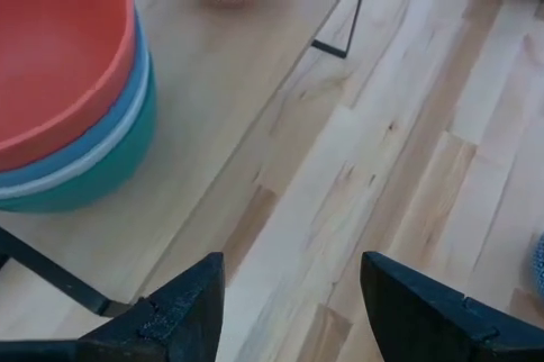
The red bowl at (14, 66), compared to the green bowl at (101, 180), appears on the left side in the image.
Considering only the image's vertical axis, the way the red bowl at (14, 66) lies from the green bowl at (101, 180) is up.
